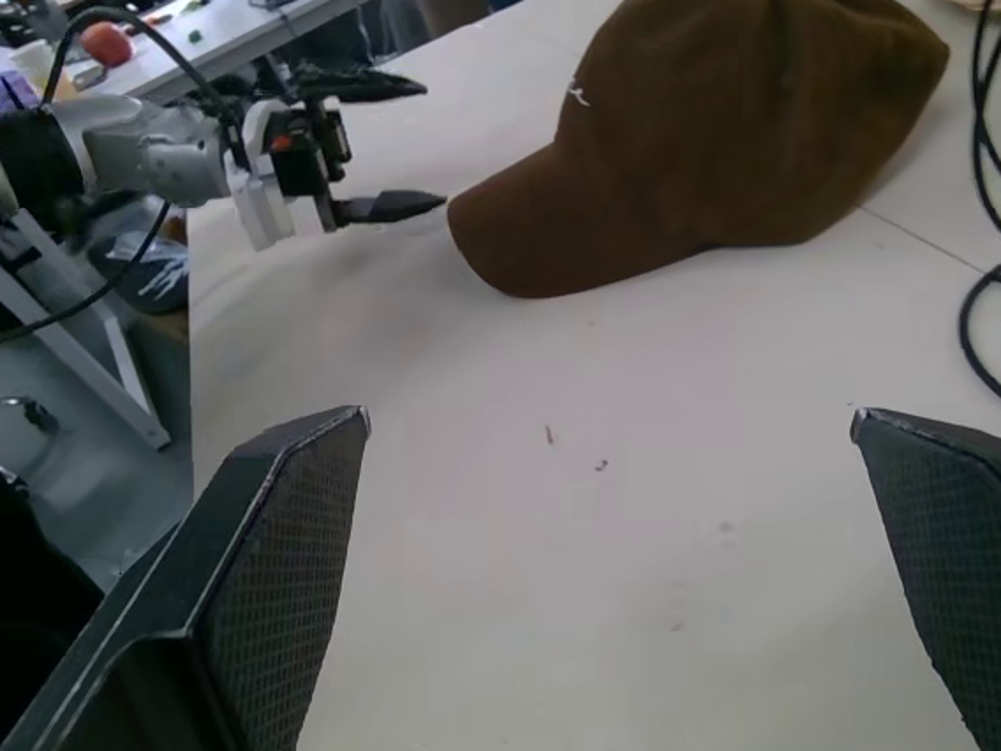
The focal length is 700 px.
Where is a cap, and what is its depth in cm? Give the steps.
Position in the image: (748, 113)
Opposite edges: (587, 51), (807, 239)
Apparent size = sqrt((807 - 587)**2 + (239 - 51)**2) = 289 px
Physical size ~ 16.1 cm
Distance from the camera = focal length * physical size / apparent size = 700 * 16.1 / 289 = 39.0 cm
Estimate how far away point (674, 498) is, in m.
0.29
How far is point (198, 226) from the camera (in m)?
0.63
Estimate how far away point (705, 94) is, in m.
0.36
